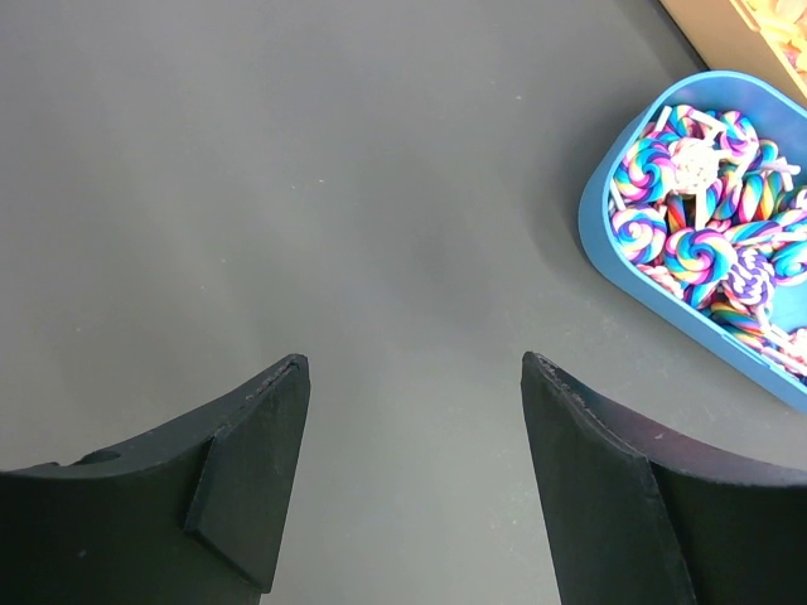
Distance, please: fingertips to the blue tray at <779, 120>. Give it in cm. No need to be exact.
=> The fingertips are 21 cm from the blue tray at <779, 120>.
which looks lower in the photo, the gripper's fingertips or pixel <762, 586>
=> Pixel <762, 586> is lower in the photo.
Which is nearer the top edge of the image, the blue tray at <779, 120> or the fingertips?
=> The blue tray at <779, 120> is closer to the top edge than the fingertips.
